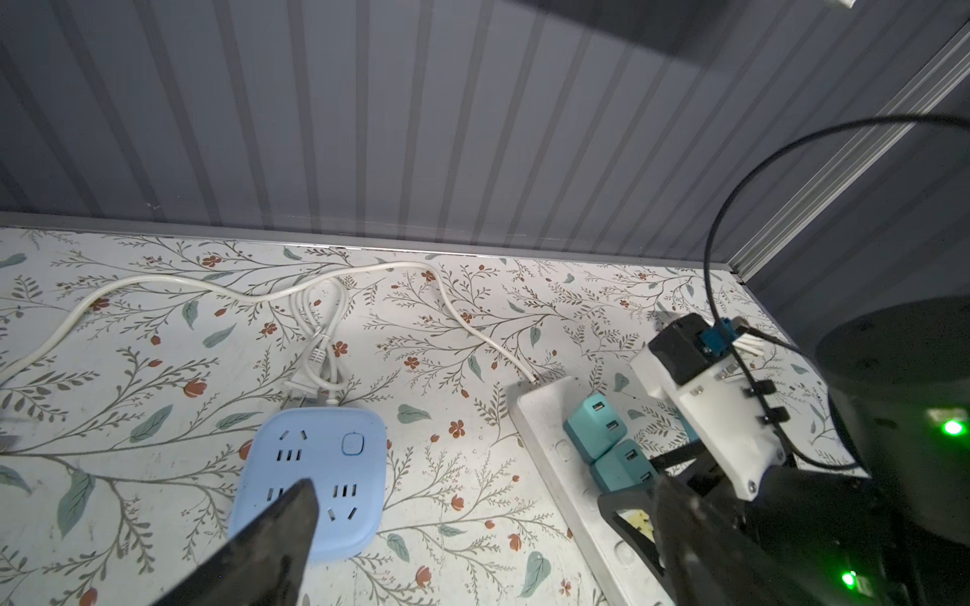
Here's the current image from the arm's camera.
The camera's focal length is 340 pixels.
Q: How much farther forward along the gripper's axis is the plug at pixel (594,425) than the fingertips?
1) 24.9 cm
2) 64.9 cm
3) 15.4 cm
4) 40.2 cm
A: 3)
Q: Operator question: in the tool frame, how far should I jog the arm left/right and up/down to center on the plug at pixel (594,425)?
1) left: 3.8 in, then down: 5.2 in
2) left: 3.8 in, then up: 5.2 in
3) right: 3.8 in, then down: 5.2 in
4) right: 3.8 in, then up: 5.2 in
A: 3)
